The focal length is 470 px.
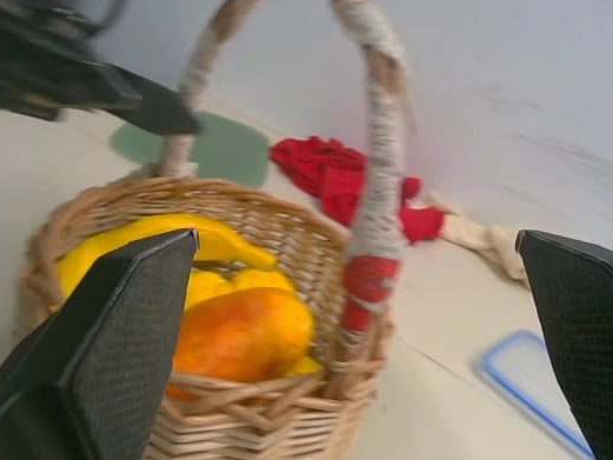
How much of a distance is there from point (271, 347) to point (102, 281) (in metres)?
0.187

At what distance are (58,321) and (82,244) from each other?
21.5cm

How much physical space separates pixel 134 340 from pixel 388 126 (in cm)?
13.4

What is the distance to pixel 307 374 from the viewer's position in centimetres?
20.2

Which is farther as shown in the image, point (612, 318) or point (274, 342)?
point (274, 342)

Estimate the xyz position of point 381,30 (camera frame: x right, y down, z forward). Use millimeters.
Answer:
(30, -79, 180)

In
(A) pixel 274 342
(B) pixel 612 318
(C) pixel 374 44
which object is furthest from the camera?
(A) pixel 274 342

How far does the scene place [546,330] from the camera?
0.288ft

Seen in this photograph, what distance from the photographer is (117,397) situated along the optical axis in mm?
66

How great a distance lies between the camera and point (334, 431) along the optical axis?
0.717 ft

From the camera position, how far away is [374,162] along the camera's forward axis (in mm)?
183

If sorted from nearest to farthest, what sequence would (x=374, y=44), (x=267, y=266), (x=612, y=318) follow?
(x=612, y=318) < (x=374, y=44) < (x=267, y=266)

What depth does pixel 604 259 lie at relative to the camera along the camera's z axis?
7.2 centimetres

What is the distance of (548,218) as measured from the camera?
70.8 cm

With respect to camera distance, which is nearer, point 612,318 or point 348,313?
point 612,318

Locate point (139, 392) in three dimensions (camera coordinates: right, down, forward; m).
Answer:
(-0.026, 0.025, 0.074)

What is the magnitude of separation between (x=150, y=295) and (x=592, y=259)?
0.072m

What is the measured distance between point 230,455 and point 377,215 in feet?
0.372

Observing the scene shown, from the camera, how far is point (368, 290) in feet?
0.624

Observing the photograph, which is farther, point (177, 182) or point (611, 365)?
point (177, 182)

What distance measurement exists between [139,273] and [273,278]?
269mm

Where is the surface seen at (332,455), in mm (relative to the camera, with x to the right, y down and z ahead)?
(13, 113, 235)

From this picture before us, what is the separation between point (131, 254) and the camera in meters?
0.076
